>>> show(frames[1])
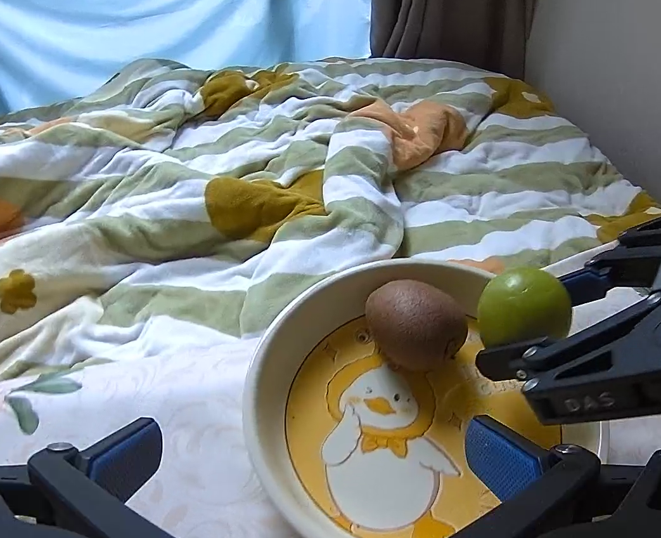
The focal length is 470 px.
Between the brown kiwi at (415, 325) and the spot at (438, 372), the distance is 40mm.
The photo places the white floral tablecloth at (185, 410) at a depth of 258mm.
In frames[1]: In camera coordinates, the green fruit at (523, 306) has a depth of 224mm.
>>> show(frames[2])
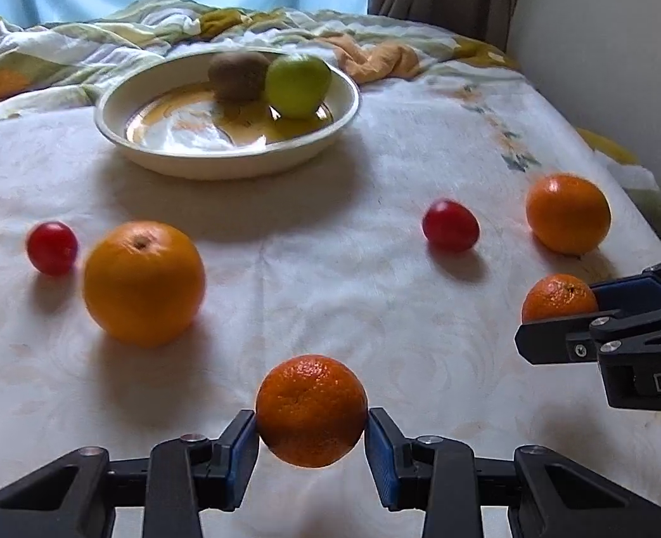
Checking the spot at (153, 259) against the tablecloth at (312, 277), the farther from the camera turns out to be the tablecloth at (312, 277).
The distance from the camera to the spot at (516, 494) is 87mm.
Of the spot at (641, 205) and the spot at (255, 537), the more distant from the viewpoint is the spot at (641, 205).
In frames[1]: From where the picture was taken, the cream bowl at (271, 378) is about 246mm away.
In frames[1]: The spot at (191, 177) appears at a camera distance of 651mm.
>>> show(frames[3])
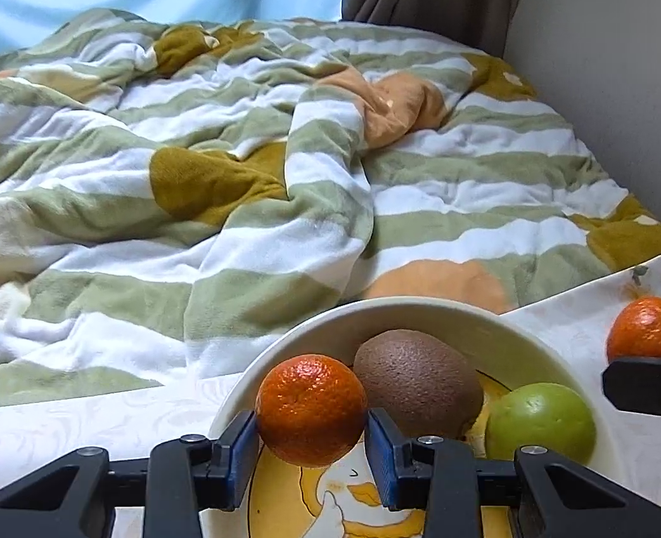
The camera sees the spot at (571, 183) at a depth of 705mm.
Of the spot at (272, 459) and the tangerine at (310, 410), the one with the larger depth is the spot at (272, 459).
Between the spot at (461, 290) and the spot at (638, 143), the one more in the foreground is the spot at (461, 290).
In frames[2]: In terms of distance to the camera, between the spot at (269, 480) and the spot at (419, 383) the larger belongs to the spot at (419, 383).
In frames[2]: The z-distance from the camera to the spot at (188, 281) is 195mm.
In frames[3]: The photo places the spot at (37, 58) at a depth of 753mm.
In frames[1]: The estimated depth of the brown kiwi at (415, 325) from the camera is 251mm.
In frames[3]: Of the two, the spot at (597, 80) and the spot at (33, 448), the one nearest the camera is the spot at (33, 448).
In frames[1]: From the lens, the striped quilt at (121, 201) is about 664mm away.
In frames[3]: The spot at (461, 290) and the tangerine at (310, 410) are 366mm apart.
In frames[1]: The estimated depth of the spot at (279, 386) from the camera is 250mm.
